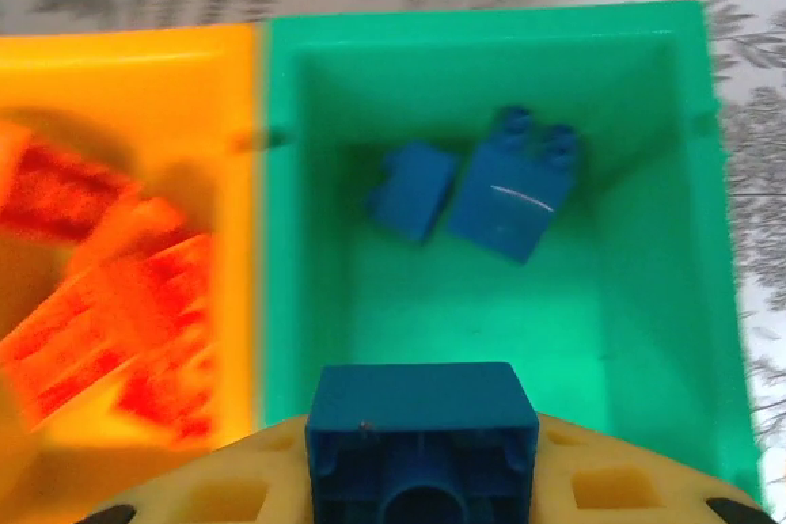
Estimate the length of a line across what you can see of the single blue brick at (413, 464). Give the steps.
True span ≈ 3.0 cm
Edges: (308, 464), (534, 464)
Span in the image = 534 − 308 = 226 px
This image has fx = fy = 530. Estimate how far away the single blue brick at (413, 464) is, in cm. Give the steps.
Distance from the camera = focal length × true span / span in the image = 530 × 3.0 / 226 = 7.0 cm
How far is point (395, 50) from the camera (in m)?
0.144
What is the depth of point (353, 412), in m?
0.071
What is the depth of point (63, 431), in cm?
20.7
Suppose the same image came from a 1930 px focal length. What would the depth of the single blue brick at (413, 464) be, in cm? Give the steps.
Distance from the camera = focal length × true span / span in the image = 1930 × 3.0 / 226 = 25.6 cm
